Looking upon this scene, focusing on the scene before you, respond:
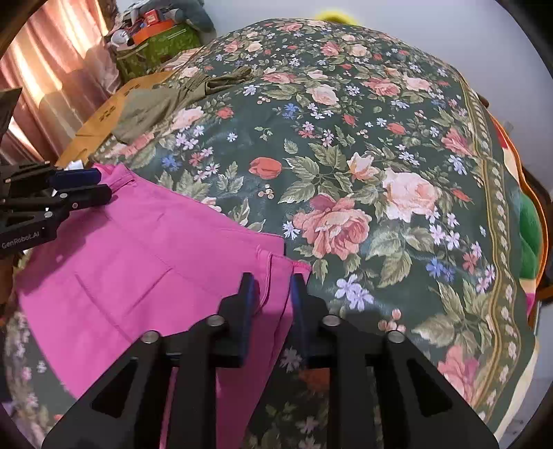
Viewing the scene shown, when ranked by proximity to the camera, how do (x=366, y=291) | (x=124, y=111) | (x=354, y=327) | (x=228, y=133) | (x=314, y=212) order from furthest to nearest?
(x=124, y=111), (x=228, y=133), (x=314, y=212), (x=366, y=291), (x=354, y=327)

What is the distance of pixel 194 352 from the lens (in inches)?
2.36

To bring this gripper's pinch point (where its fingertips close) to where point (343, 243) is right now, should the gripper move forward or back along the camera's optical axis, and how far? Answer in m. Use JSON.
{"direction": "forward", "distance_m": 0.032}

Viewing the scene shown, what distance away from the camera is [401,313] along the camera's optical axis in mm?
115

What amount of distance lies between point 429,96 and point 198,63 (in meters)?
0.531

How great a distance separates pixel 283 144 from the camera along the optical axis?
195mm

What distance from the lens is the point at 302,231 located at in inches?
6.66

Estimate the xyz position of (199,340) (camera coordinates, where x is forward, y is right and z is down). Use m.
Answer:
(0.065, -0.025, 0.039)

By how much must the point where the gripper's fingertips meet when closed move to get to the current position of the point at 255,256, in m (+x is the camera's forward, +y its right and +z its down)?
(0.002, -0.010, -0.020)

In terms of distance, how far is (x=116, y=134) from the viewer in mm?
330

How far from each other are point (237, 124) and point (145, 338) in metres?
0.205

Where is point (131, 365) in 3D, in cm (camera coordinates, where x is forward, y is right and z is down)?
(5.1, -4.9, 4.8)

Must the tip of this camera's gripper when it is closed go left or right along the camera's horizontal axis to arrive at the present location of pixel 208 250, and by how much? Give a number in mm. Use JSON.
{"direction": "left", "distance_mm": 41}

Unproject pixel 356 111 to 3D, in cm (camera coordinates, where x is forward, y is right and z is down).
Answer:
(23.5, 11.4, -15.6)

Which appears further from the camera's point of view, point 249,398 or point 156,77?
point 156,77

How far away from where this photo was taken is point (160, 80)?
0.523m

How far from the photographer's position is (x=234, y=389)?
0.295 ft

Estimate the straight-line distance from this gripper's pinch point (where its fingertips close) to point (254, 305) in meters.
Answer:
0.029

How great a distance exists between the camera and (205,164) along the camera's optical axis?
0.616ft

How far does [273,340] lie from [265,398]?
0.043m

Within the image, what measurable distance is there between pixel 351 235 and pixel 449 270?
0.087 metres

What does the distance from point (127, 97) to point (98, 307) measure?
0.505 metres

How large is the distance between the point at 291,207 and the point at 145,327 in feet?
0.463

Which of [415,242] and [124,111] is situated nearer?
[415,242]

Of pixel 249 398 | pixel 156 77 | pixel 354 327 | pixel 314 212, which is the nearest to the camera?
pixel 354 327

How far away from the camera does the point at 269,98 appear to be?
212mm

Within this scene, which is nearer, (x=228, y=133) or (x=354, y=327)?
(x=354, y=327)
